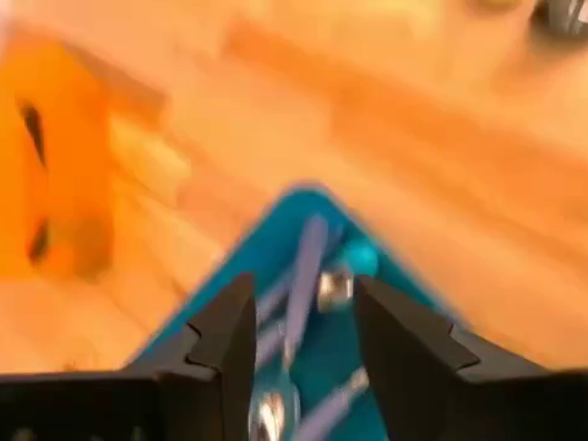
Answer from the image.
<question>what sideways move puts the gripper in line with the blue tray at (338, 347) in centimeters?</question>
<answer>3.1 to the right</answer>
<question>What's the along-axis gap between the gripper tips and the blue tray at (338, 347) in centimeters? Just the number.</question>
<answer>12.7</answer>
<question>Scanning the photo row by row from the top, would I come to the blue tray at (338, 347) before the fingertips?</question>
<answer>no</answer>
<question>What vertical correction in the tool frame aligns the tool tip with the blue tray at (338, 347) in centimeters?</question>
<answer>12.0 down</answer>
